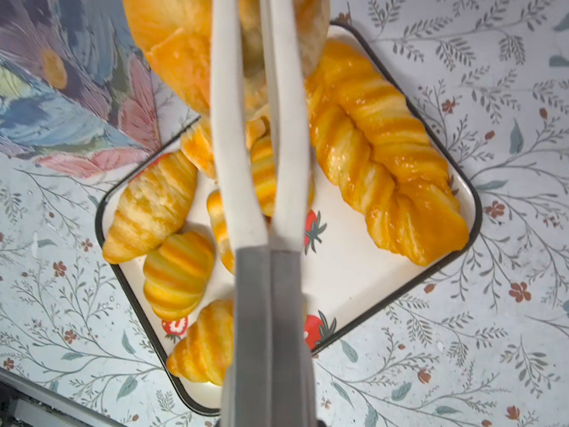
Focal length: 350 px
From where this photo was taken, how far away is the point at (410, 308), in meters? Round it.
0.35 m.

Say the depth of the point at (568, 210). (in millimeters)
336 mm.

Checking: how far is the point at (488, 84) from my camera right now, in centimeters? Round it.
36 cm.

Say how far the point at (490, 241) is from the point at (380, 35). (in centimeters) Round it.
23 cm.

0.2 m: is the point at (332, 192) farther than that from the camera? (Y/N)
Y.

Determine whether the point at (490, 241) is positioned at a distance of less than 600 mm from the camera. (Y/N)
Y.

